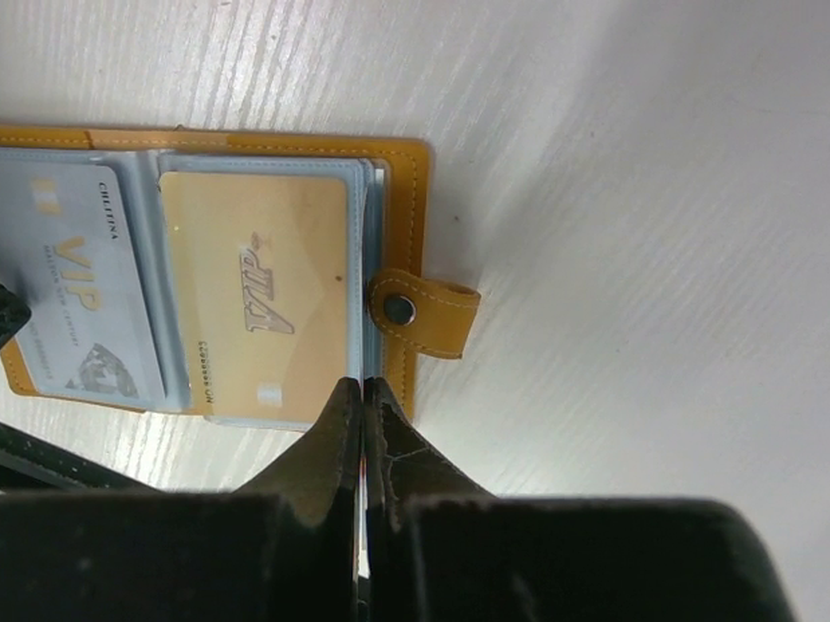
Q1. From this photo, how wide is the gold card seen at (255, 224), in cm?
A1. 5.6 centimeters

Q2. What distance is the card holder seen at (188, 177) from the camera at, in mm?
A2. 168 millimeters

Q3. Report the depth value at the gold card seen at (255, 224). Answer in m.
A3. 0.171 meters

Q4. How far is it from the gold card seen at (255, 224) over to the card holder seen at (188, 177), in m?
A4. 0.023 meters

